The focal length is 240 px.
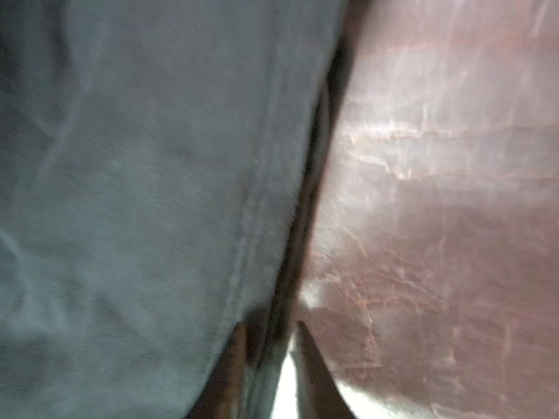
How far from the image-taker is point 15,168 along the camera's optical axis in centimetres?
11.6

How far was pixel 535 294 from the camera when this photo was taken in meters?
0.086

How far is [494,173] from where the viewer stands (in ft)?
0.289

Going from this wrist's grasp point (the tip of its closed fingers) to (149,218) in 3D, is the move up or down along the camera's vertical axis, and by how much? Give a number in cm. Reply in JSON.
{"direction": "up", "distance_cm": 4.4}

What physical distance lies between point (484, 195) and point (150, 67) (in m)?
0.146

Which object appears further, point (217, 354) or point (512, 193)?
point (217, 354)

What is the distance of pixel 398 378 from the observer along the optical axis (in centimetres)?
9.9

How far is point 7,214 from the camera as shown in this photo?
4.45 inches

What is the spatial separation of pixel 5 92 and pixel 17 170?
0.042 m

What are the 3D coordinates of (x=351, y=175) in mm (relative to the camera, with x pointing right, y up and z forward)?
(30, 13, 101)

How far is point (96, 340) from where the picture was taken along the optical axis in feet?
0.339

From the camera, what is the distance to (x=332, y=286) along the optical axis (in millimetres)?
105

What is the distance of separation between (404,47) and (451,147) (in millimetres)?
41

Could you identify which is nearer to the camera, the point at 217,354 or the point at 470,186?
the point at 470,186

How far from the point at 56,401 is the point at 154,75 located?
0.489 ft

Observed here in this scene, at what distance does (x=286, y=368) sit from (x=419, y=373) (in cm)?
5.4

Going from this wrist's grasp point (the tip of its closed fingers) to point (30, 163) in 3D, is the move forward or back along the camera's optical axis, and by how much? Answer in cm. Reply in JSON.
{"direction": "forward", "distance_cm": 2.0}

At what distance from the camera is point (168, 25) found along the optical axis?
0.102m

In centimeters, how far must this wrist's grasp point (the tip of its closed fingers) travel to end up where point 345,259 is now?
4.5

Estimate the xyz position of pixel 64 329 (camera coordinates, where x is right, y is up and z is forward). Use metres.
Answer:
(-0.102, -0.053, 0.106)

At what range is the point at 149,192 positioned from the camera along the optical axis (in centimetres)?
10.3

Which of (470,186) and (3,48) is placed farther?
(3,48)

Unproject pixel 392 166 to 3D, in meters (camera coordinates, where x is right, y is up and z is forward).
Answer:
(0.045, 0.016, 0.097)

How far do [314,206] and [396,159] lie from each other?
3.7 cm

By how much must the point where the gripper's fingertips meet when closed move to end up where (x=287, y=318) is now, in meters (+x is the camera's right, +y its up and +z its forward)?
(0.010, 0.001, 0.014)
